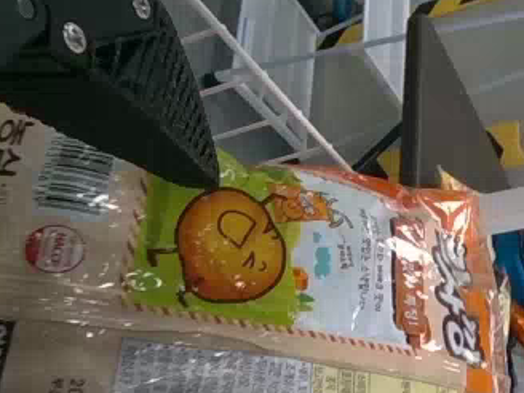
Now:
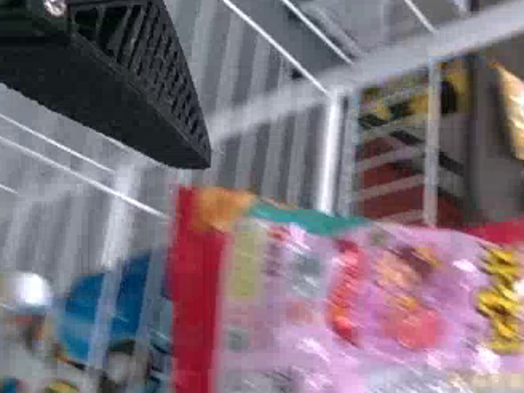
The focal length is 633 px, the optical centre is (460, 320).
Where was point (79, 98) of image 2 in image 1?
on the gripper
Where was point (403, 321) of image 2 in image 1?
out of view
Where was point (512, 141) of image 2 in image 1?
hidden
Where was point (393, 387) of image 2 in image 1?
out of view
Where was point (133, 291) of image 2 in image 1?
out of view
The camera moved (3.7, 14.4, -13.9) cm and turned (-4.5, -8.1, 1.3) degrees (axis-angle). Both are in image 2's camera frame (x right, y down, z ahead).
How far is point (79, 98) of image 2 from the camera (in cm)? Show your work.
Same point in image 1: it moves with the camera, so can't triangulate
Depth by eye ~ 12.0 cm
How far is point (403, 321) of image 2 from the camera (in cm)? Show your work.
Same point in image 1: out of view, so can't triangulate
Depth by eye ~ 34.0 cm
